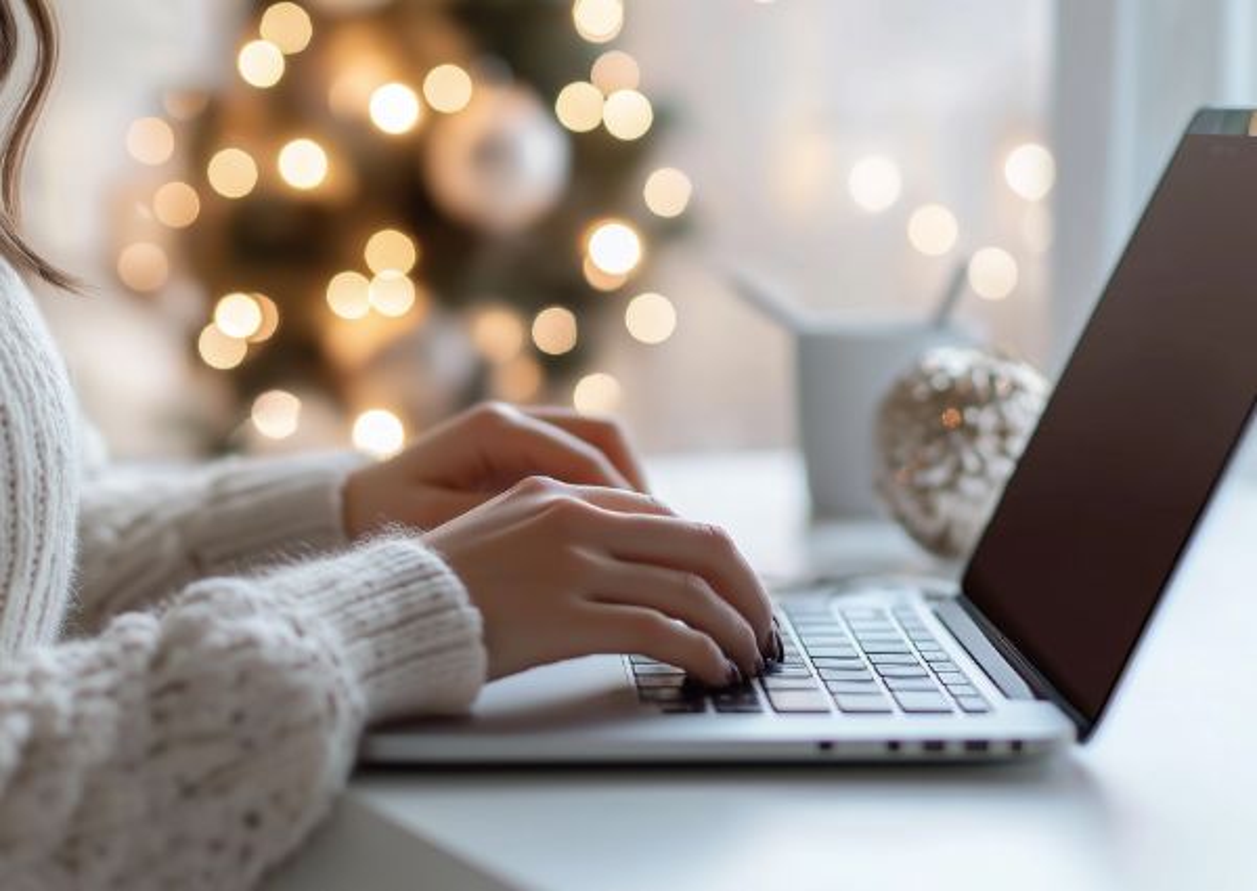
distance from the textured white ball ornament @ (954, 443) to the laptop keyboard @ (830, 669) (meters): 0.30
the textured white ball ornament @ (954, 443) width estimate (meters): 0.09
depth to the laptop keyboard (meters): 0.90
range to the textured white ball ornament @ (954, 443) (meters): 1.17
